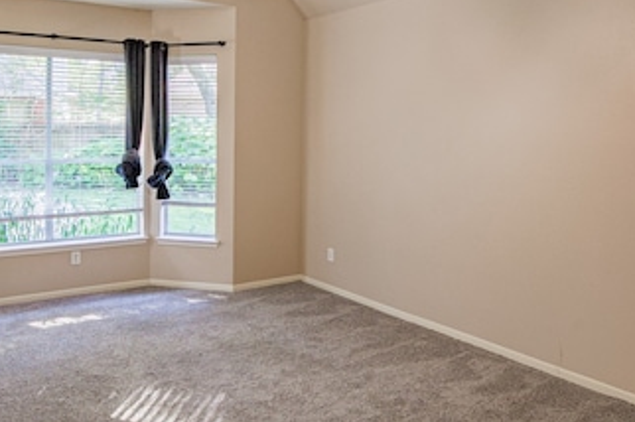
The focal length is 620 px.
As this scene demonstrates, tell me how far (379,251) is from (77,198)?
2.64 meters

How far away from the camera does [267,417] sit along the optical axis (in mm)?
3270

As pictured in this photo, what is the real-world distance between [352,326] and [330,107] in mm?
1957

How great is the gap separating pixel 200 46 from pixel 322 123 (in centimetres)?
131

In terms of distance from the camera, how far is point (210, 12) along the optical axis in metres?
5.33

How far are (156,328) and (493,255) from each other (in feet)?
7.97

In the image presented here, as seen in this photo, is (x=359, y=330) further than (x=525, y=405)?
Yes

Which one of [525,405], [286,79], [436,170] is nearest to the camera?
[525,405]

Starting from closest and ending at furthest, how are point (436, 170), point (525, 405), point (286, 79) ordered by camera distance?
point (525, 405)
point (436, 170)
point (286, 79)

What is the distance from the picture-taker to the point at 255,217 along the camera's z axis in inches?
222

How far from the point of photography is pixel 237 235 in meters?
5.53

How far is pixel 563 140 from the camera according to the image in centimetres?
386

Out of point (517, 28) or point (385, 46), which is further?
point (385, 46)

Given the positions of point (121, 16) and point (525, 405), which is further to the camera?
point (121, 16)

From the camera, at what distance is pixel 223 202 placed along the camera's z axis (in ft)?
18.1

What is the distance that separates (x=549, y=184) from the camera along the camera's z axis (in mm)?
3959

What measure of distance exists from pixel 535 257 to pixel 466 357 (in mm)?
790

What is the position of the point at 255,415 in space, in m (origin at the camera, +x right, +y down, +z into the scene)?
(-0.34, 1.05, 3.29)

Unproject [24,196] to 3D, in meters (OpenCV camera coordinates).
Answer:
(-2.47, -0.13, 4.97)

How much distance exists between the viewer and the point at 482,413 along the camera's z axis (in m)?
3.45

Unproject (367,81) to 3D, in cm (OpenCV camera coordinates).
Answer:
(40, -109, 515)

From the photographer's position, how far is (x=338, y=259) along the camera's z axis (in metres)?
5.61

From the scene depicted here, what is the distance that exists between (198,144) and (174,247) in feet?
3.18
